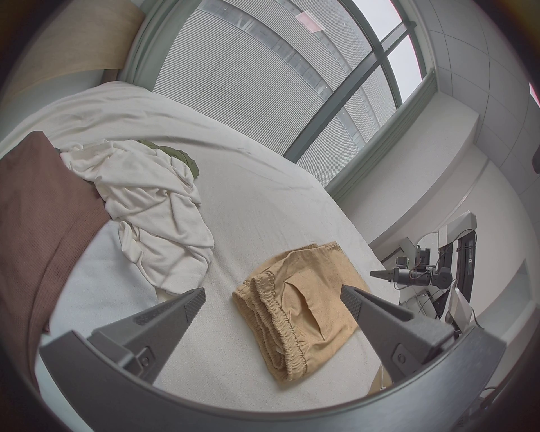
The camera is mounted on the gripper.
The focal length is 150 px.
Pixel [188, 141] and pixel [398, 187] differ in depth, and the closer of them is pixel [188, 141].
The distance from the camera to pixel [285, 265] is 0.249 m.
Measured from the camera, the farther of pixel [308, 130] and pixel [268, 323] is pixel [308, 130].
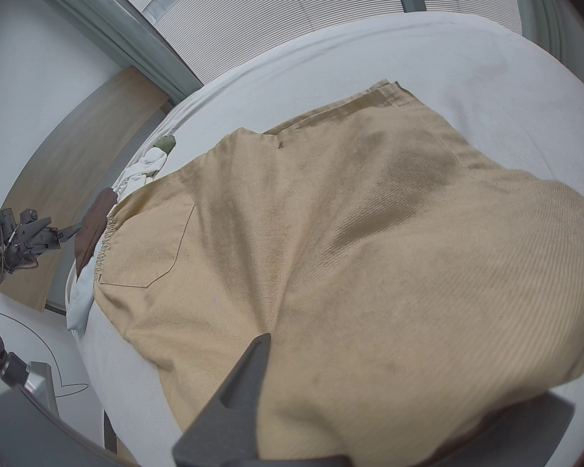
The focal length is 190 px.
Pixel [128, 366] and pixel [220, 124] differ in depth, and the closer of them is pixel [128, 366].
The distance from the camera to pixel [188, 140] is 0.374 m.
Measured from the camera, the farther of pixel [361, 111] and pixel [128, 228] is pixel [128, 228].
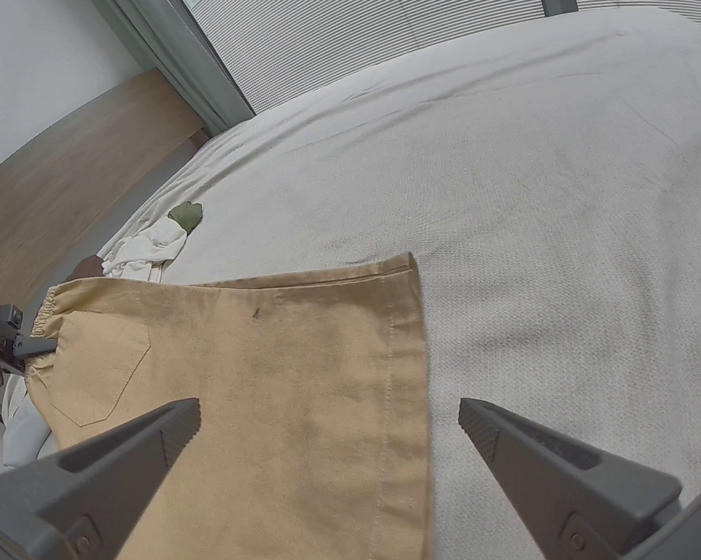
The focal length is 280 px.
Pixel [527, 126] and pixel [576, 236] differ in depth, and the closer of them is pixel [576, 236].
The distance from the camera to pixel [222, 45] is 0.960 m.
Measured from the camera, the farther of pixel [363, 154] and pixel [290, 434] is pixel [363, 154].
